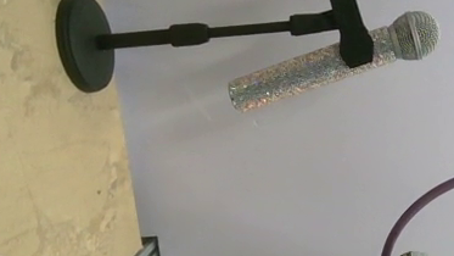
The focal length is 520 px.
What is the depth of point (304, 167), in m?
0.715
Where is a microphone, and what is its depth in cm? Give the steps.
Location: (405, 40)
Edge pixels: (234, 105), (437, 26)
Span in the image = √((437 - 234)² + (105 - 26)²) = 218 px
Actual span ≈ 23.1 cm
Depth = focal length · actual span / span in the image = 520 · 23.1 / 218 = 55.1 cm
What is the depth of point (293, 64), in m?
0.574
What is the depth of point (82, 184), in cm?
59.4
